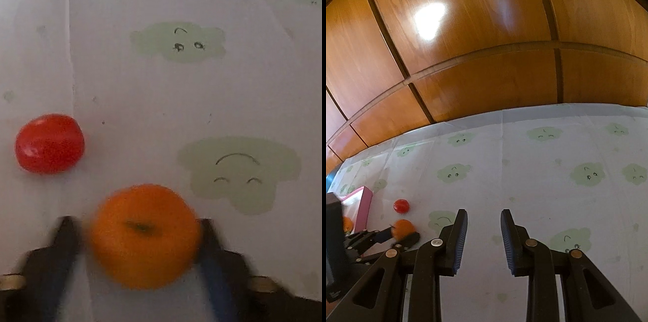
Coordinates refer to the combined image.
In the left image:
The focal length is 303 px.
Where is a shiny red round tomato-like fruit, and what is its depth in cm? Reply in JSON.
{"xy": [49, 150], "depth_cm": 12.4}
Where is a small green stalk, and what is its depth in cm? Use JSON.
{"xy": [143, 228], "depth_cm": 9.9}
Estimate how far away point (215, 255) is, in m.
0.09
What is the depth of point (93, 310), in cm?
10.9
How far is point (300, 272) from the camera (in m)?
0.12
